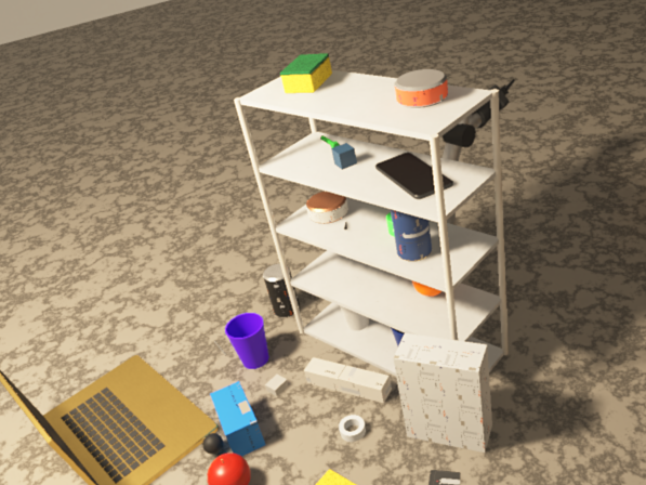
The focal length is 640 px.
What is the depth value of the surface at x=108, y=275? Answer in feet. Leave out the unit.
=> 6.2
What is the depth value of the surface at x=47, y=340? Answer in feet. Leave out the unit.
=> 5.5
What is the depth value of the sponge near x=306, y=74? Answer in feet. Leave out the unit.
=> 3.8
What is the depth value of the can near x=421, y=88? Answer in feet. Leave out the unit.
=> 3.3
